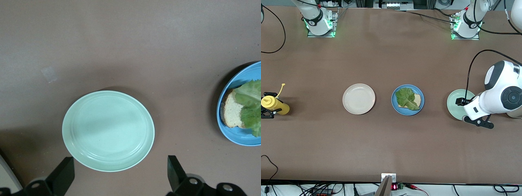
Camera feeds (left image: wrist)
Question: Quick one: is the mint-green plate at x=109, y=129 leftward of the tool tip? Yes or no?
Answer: yes

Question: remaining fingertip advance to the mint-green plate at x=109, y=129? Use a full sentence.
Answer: For the fingertips to be even with the mint-green plate at x=109, y=129, the arm must advance 196 millimetres.

